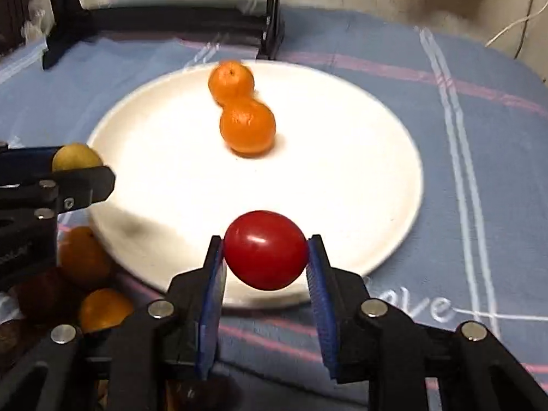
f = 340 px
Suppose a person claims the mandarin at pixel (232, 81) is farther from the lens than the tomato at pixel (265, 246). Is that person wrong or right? right
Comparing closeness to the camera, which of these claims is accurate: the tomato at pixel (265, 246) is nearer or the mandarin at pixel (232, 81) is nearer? the tomato is nearer
